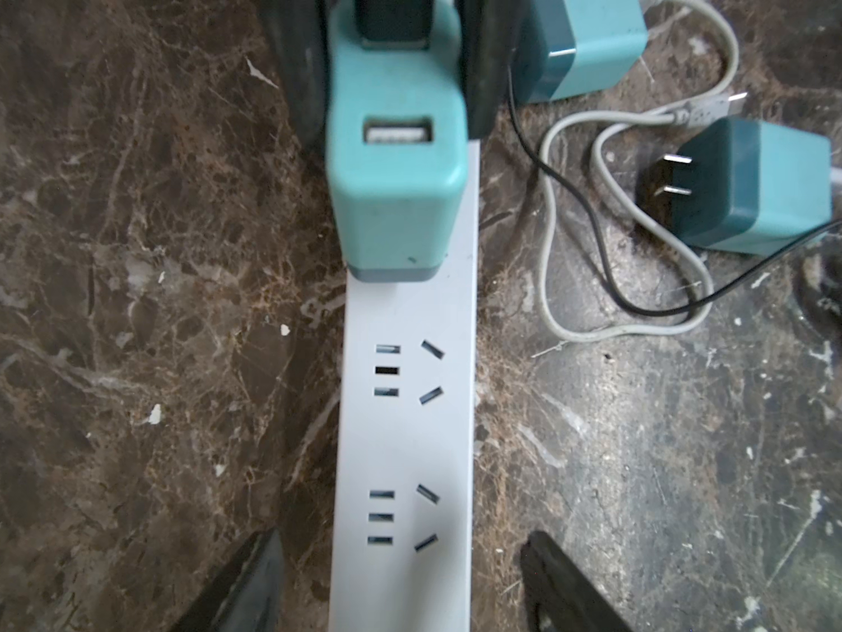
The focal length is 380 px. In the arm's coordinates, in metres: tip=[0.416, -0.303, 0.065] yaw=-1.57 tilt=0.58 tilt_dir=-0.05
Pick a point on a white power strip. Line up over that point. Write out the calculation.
White power strip: at (408, 419)
Where the gripper would land: (397, 519)
Error right in the picture ≈ 0.004 m
Error up in the picture ≈ 0.029 m
Picture right, in the arm's axes = (cos(yaw), sin(yaw)) = (cos(-1.57), sin(-1.57)) = (0.001, -1.000)
Picture up, in the arm's axes = (-sin(yaw), cos(yaw)) = (1.000, 0.001)
Move = error right * picture right + error up * picture up = 0.004 * (0.001, -1.000) + 0.029 * (1.000, 0.001) = (0.029, -0.004) m
Goal = tip + move = (0.416, -0.303) + (0.029, -0.004) = (0.445, -0.307) m
Length of the move = sqrt(0.029^2 + (-0.004)^2) = 0.029 m
Lined up already (within 0.02 m)? 0.029 >= 0.02, so no
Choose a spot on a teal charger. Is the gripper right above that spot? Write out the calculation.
Teal charger: at (395, 192)
Where the gripper would land: (397, 519)
Error right in the picture ≈ -0.001 m
Error up in the picture ≈ 0.071 m
Picture right, in the arm's axes = (cos(yaw), sin(yaw)) = (cos(-1.57), sin(-1.57)) = (0.001, -1.000)
Picture up, in the arm's axes = (-sin(yaw), cos(yaw)) = (1.000, 0.001)
Move = error right * picture right + error up * picture up = -0.001 * (0.001, -1.000) + 0.071 * (1.000, 0.001) = (0.071, 0.001) m
Goal = tip + move = (0.416, -0.303) + (0.071, 0.001) = (0.487, -0.302) m
Length of the move = sqrt(0.071^2 + 0.001^2) = 0.071 m
Lined up (within 0.02 m)? 0.071 >= 0.02, so no
